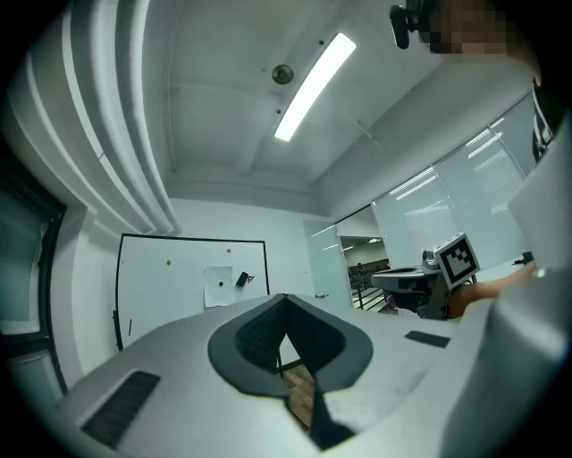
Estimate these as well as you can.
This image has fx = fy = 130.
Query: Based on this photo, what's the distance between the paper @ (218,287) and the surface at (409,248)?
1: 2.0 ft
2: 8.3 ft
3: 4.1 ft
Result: 2
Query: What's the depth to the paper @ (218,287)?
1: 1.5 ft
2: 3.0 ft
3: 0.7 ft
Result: 2
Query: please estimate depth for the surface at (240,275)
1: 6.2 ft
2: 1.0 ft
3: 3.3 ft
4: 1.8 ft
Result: 3
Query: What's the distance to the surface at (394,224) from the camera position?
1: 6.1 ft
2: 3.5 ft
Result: 1
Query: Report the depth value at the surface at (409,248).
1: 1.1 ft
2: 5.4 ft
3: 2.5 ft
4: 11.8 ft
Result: 2
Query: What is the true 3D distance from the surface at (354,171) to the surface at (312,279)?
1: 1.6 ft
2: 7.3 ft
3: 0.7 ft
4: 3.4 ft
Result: 2
